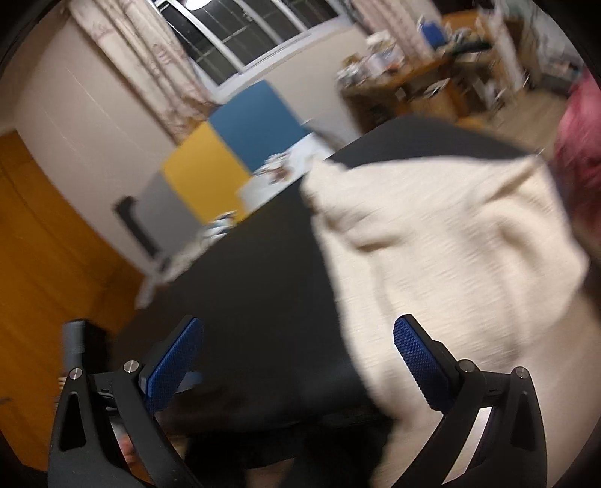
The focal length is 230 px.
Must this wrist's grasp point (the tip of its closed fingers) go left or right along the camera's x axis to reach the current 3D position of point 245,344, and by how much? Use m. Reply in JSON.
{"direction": "left", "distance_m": 0.078}

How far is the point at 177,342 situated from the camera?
0.08m

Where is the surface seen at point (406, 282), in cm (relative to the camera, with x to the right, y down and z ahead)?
(10.8, 3.2, 20.8)

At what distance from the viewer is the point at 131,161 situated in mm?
1160

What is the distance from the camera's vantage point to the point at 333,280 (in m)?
0.30

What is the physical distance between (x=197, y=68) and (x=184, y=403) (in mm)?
1675

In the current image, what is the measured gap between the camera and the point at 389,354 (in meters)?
0.19

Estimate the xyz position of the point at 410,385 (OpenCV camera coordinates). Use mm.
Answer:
(103, 124, 164)

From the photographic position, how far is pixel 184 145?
106.9cm

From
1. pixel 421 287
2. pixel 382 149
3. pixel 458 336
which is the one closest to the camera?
pixel 458 336

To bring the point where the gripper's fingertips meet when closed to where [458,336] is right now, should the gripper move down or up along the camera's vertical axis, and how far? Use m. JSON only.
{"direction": "down", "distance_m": 0.038}

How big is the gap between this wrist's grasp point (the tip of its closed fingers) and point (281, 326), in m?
0.19

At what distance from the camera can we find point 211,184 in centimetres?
112.1

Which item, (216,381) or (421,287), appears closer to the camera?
(421,287)

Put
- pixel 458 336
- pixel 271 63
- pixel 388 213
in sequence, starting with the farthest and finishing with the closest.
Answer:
pixel 271 63 > pixel 388 213 > pixel 458 336

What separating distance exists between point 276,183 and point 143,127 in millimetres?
1021

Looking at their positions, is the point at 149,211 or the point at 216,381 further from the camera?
the point at 149,211

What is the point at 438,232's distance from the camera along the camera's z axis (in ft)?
0.64

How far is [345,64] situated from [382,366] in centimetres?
150.9

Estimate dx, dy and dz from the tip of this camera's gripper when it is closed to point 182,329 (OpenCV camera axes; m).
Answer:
(-0.052, -0.001, -0.041)

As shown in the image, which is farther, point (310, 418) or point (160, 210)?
point (160, 210)

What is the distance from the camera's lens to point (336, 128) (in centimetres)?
132.4

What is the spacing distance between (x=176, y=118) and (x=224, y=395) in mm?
1349

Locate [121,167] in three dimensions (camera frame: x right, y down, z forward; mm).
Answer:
(-1193, -556, 1154)

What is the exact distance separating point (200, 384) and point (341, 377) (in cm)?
25.1

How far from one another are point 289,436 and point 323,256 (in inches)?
10.01

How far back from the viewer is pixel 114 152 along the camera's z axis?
1.09m
